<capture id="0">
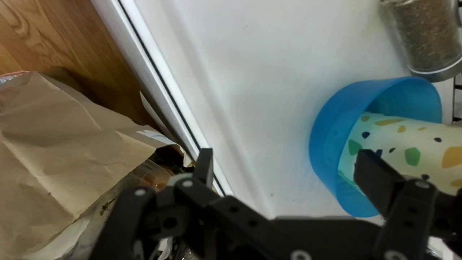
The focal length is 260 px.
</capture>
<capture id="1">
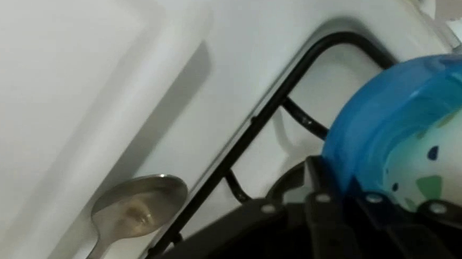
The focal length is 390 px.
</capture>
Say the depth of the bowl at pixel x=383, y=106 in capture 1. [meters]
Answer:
0.147m
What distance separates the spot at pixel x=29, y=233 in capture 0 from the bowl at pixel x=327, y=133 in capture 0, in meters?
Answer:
0.285m
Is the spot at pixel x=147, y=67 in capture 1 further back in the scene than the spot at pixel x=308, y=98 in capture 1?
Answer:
no
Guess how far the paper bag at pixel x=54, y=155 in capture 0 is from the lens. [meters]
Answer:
0.316m
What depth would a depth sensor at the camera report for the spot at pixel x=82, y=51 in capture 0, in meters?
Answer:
0.973m
